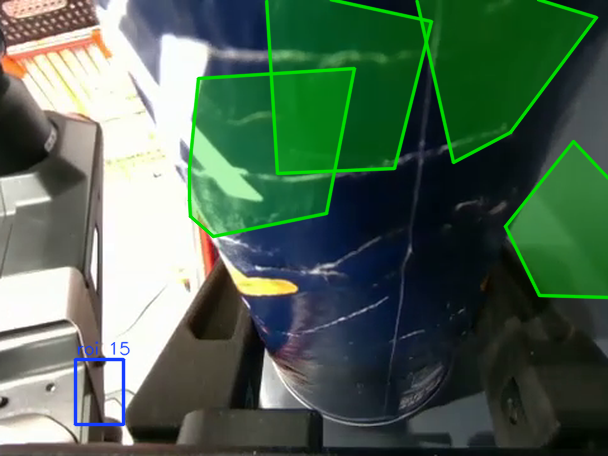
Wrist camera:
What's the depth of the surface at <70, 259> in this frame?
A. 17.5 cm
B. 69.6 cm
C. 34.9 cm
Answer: C
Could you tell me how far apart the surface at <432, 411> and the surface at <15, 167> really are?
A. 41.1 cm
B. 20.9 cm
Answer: A
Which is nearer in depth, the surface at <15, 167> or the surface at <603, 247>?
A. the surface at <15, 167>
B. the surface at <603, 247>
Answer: B
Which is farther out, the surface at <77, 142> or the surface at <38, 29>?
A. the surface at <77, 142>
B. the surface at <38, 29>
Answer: B
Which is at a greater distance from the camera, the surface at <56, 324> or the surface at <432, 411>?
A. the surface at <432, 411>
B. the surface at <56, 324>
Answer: B
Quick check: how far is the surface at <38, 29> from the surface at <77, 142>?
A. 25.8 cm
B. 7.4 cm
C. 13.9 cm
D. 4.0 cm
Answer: A
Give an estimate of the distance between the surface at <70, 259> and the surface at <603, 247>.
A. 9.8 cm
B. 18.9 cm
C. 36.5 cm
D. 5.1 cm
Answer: C
